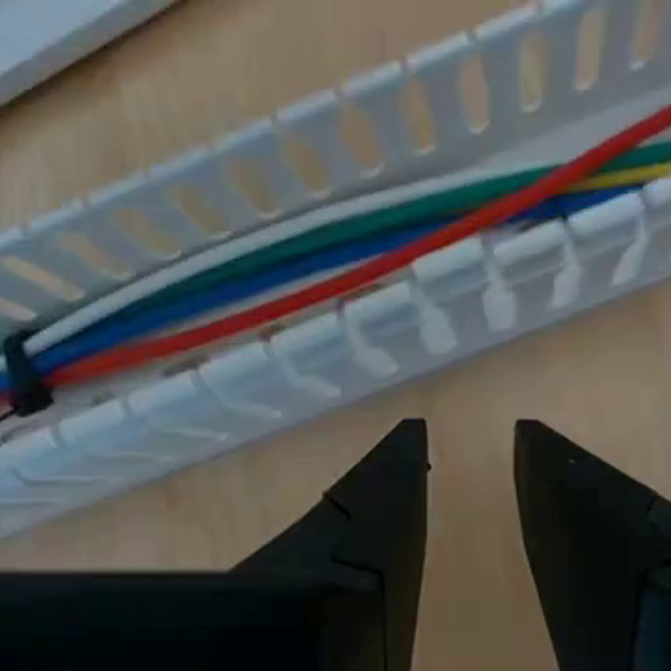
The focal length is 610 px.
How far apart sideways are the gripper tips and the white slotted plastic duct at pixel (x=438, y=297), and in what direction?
Left by 0.3 inches.
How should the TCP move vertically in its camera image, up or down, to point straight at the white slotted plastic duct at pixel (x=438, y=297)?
Up.
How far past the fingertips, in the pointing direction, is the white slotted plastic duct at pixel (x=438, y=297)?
0.2 inches.
